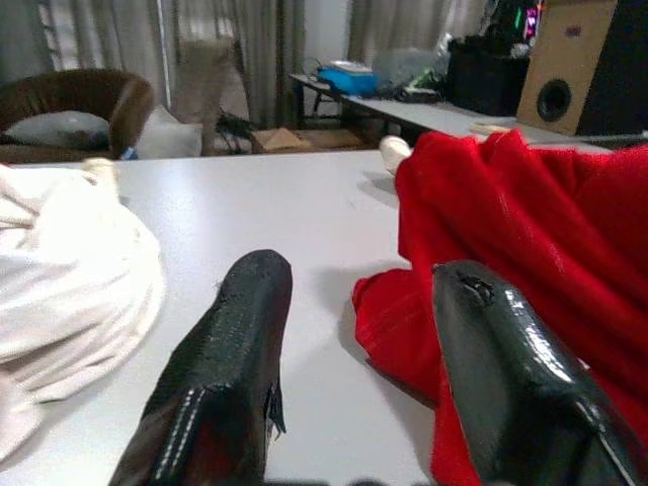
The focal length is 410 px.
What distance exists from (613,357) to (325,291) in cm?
22.0

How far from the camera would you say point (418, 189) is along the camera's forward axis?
275 millimetres

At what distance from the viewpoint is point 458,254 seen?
0.833 feet

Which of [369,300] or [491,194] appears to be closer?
[491,194]

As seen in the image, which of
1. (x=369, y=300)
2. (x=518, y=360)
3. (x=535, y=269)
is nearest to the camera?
(x=518, y=360)

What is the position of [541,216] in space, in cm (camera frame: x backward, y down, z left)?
(-20.9, -1.5, -11.0)

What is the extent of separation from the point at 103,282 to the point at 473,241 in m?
0.255

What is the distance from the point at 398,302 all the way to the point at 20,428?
9.10 inches

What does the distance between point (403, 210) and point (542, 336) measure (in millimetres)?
225

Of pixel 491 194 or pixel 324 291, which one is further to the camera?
pixel 324 291

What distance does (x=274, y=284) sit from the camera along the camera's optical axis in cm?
8.5

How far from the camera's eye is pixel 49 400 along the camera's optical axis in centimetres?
24.2

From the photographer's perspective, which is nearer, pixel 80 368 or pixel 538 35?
pixel 80 368

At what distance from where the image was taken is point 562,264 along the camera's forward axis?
0.196m

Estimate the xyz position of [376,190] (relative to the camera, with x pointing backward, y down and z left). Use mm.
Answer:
(-577, -77, -69)

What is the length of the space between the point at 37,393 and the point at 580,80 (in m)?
1.171

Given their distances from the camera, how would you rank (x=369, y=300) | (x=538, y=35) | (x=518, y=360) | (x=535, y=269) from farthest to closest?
(x=538, y=35) → (x=369, y=300) → (x=535, y=269) → (x=518, y=360)

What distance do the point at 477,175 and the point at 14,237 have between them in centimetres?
33.6

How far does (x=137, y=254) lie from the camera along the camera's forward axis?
356 mm

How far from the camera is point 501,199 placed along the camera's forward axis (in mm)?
216

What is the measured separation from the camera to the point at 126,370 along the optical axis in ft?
0.895

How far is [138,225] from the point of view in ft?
1.308

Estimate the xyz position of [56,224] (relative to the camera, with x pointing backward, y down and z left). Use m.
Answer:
(-0.315, -0.017, 0.210)
